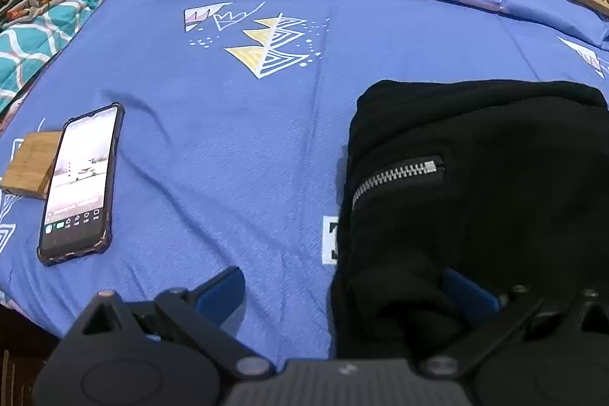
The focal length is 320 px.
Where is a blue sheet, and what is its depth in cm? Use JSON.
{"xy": [240, 55], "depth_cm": 29.8}
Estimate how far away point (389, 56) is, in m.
0.317
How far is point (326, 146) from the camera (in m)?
0.240
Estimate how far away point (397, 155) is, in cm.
16.4
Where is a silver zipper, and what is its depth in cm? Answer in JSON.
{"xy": [424, 166], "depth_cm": 15.5}
